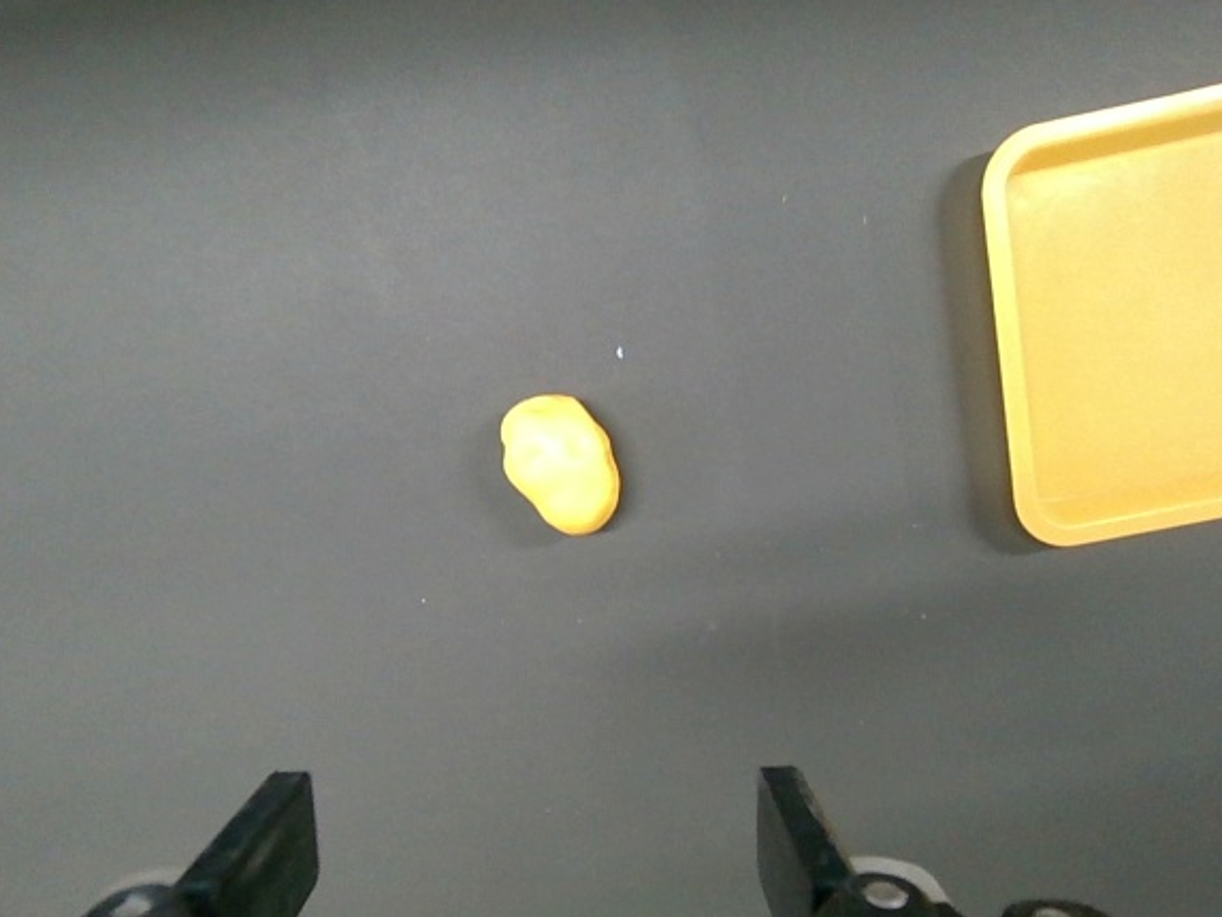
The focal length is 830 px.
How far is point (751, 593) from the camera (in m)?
0.58
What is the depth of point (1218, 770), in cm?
60.3
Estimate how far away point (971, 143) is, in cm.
52.1
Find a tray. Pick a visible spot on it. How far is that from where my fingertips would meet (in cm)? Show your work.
Where the fingertips would meet: pixel (539, 829), depth ≈ 16.4 cm
Tray: pixel (1127, 214), depth ≈ 52.6 cm
Ahead = object depth - fingertip depth = 52.6 - 16.4 = 36.2 cm
Right of the fingertips ≈ 35.4 cm
Down from the fingertips ≈ -25.6 cm
Straight-line distance = sqrt(ahead^2 + right^2 + down^2) = sqrt(36.2^2 + 35.4^2 + (-25.6)^2) = 56.7 cm
